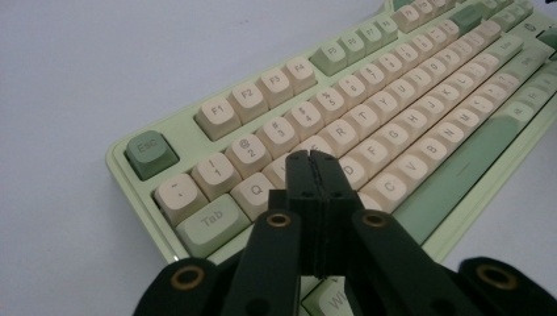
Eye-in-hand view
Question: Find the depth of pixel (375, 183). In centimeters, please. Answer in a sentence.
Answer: The z-distance from the camera to pixel (375, 183) is 13.9 cm.

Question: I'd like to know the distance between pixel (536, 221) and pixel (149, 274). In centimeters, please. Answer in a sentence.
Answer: Between pixel (536, 221) and pixel (149, 274), the distance is 21.7 cm.

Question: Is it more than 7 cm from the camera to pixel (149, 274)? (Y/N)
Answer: Y.

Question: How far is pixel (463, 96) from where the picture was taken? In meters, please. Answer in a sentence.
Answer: The distance from the camera to pixel (463, 96) is 0.185 m.

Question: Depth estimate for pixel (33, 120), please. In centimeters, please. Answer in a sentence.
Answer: The z-distance from the camera to pixel (33, 120) is 18.0 cm.

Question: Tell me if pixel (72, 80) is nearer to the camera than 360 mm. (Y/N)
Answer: Y.

